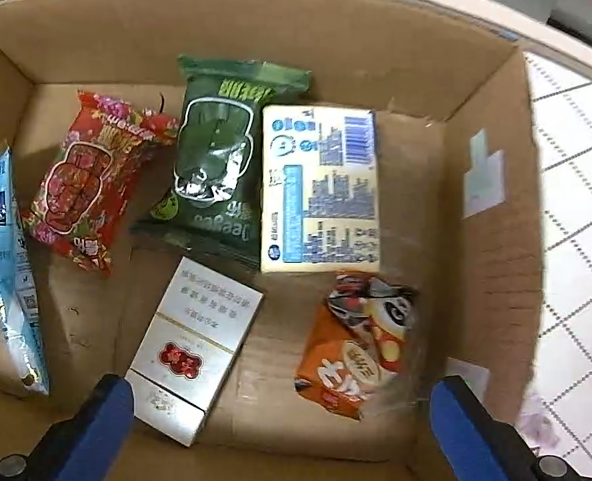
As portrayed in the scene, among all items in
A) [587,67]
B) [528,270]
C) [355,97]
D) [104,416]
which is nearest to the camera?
[104,416]

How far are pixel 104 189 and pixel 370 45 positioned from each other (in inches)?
6.84

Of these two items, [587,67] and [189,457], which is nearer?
[189,457]

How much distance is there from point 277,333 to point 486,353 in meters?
0.126

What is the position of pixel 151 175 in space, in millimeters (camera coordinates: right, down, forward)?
(-96, -45, 261)

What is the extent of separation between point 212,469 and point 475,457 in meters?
0.170

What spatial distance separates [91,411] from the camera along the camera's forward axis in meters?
0.082

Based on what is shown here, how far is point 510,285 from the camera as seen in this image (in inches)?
7.02

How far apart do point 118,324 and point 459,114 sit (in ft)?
0.877

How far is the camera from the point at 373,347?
201 mm

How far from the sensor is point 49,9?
0.180 meters

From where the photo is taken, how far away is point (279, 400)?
245 millimetres

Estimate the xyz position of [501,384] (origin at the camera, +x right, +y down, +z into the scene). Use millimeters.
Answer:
(97, 66, 168)

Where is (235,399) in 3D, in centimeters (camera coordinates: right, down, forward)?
(-3.8, 10.0, 24.3)

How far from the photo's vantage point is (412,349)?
254mm

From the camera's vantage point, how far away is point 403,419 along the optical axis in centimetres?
24.6

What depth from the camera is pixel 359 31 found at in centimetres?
20.0

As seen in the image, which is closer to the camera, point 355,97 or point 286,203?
point 286,203

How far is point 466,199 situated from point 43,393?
1.011 feet

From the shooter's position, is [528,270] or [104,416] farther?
[528,270]

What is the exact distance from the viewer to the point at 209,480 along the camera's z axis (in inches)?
7.36

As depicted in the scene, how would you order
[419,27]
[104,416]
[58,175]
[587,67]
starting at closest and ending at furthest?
1. [104,416]
2. [419,27]
3. [58,175]
4. [587,67]

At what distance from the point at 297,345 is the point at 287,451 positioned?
7.0cm
